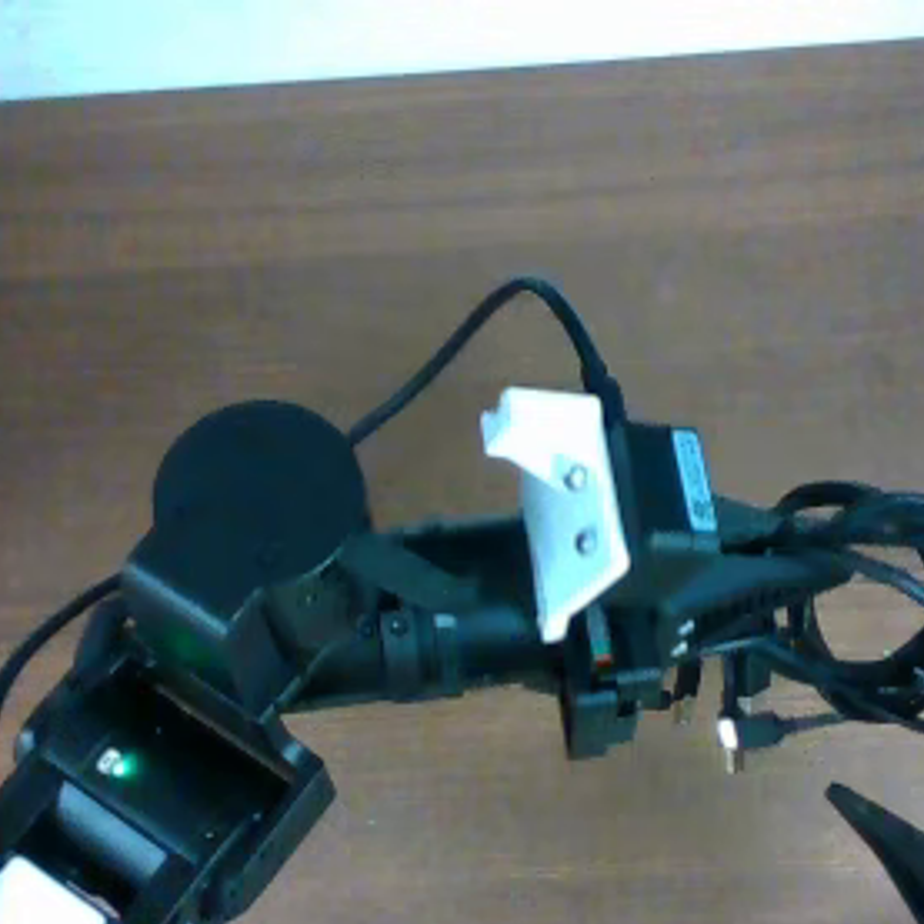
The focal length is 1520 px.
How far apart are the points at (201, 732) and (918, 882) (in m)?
0.27
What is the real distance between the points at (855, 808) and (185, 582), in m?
0.28
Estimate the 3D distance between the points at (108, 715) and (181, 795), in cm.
3.5
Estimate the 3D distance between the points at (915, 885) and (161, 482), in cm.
32.0
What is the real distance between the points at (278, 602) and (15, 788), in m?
0.11
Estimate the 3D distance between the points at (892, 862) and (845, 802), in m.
0.03
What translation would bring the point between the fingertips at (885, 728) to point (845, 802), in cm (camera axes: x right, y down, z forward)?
-1.7, 2.6, -1.0
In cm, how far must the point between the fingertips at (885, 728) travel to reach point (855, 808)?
3.4
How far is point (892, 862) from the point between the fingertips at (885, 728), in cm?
4.9
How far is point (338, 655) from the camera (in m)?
0.47
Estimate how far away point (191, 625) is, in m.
0.39
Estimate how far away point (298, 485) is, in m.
0.41
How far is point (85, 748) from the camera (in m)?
0.45
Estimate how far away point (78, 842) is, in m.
0.44
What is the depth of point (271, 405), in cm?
41.4
